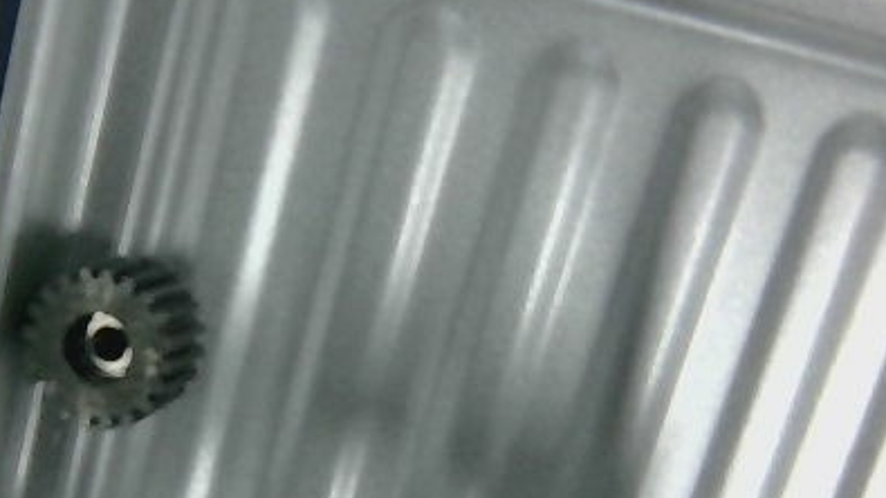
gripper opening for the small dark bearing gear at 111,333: 0.02 metres.
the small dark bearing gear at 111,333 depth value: 0.14 metres.
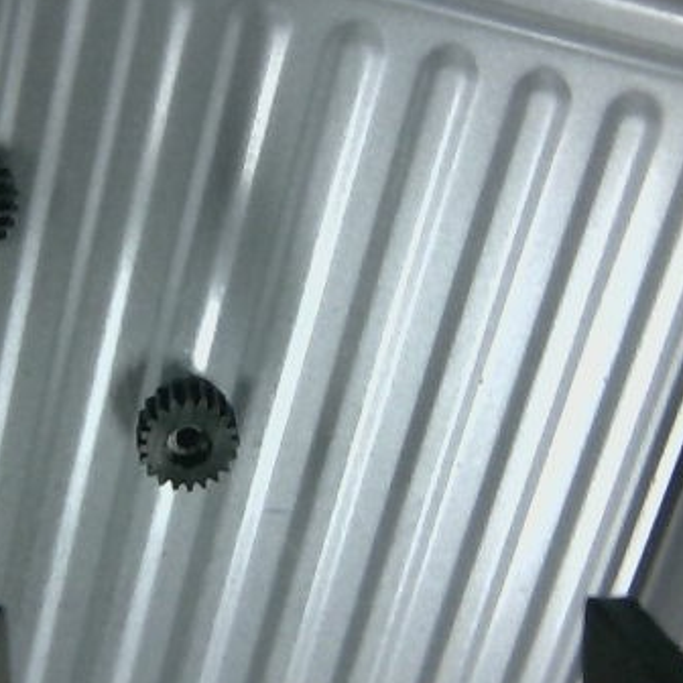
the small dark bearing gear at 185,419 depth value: 0.20 metres.
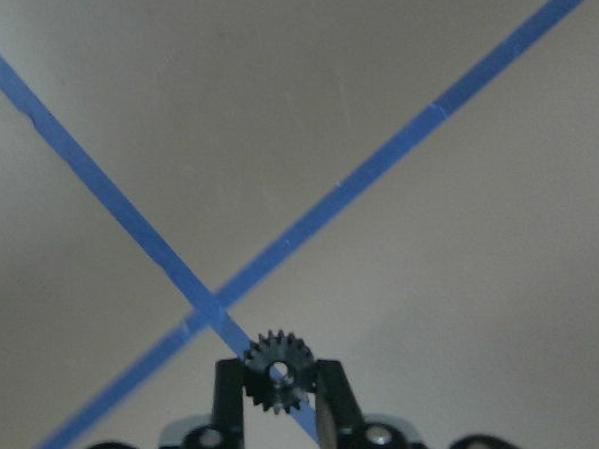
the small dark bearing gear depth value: 0.15 metres.
